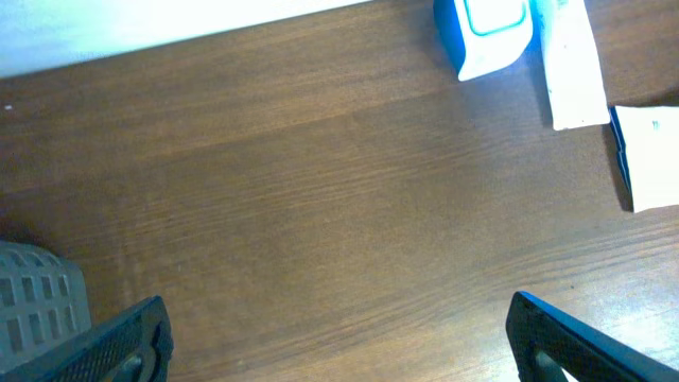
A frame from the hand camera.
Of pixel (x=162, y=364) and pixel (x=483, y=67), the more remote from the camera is pixel (x=483, y=67).
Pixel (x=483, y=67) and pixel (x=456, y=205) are 18 cm apart.
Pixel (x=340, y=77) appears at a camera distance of 46 cm.
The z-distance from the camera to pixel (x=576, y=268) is 42 cm.
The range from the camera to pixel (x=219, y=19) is 44 cm.
